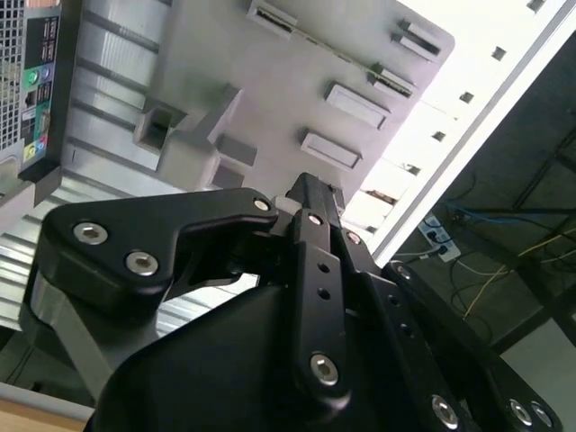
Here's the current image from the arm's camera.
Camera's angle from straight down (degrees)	32
